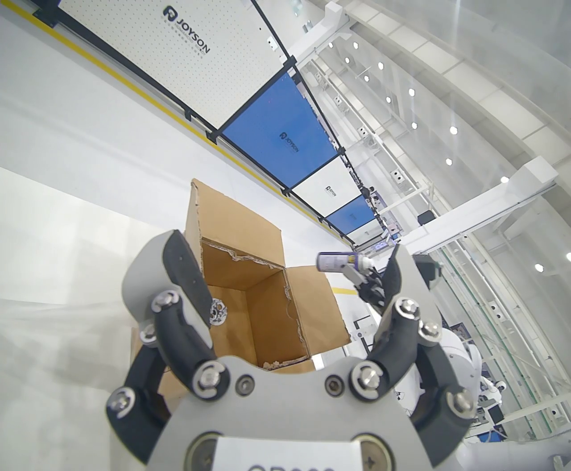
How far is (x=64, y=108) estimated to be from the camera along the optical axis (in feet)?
3.55

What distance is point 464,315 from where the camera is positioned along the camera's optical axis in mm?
5705

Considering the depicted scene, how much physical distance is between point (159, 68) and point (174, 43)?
232 millimetres

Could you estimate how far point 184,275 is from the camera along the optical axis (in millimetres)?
94

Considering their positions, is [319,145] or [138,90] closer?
[138,90]

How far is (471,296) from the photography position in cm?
575.7

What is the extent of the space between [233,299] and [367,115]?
26.230ft

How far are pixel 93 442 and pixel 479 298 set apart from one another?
788.2cm

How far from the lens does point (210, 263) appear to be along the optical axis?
0.46 metres

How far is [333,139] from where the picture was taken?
281.8 centimetres

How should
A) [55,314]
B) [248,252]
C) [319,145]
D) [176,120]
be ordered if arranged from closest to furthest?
[55,314]
[248,252]
[176,120]
[319,145]

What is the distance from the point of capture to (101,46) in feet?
4.62

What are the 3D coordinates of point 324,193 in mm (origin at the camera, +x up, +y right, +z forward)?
(719, 614, 3621)

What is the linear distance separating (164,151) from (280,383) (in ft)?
6.34

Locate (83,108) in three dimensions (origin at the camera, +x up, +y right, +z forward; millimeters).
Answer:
(771, -1239, 1190)

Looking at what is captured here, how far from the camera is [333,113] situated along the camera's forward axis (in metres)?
6.64

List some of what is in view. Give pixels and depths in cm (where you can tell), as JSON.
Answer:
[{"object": "box", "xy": [240, 250], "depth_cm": 46.4}, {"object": "can", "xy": [335, 262]}]

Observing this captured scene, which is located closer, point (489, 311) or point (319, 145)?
point (319, 145)
